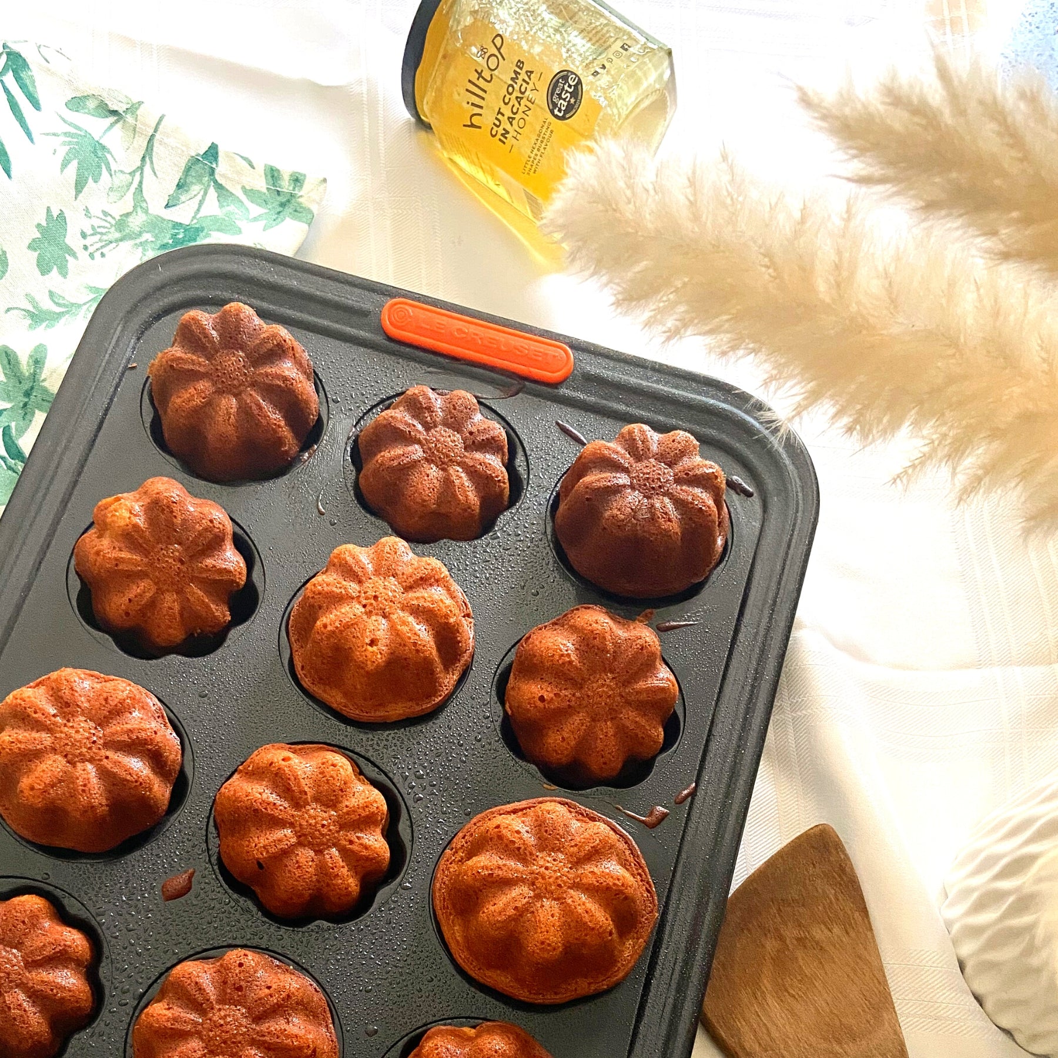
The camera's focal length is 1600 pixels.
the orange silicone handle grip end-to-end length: 8 centimeters
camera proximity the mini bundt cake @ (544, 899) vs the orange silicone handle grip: the mini bundt cake
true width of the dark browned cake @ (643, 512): 6 centimeters
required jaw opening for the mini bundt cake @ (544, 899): 7 centimeters
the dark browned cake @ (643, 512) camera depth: 58 centimeters
